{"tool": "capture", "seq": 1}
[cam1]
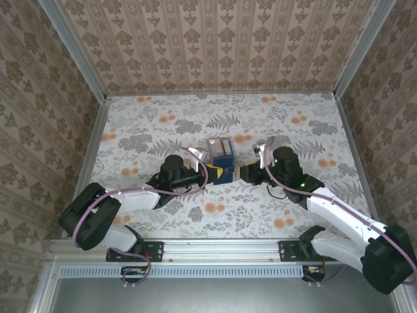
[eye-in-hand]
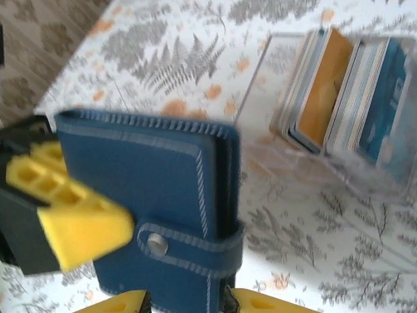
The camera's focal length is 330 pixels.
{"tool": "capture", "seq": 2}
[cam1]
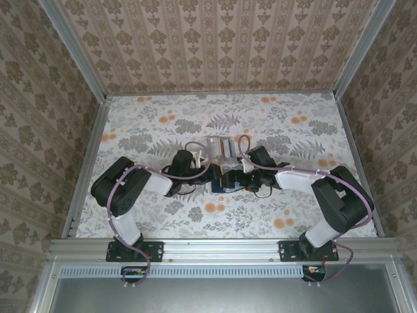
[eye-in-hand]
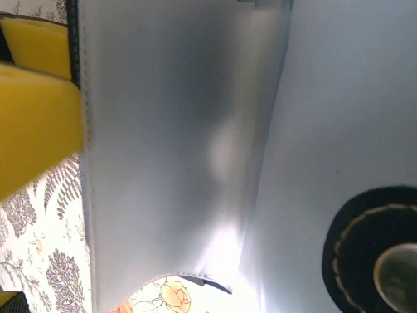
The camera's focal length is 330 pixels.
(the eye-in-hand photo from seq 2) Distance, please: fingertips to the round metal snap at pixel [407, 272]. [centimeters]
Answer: 5.7
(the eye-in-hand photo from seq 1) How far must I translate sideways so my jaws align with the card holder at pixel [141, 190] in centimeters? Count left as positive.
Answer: 1.8
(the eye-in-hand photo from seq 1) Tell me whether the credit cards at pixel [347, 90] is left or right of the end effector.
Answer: right
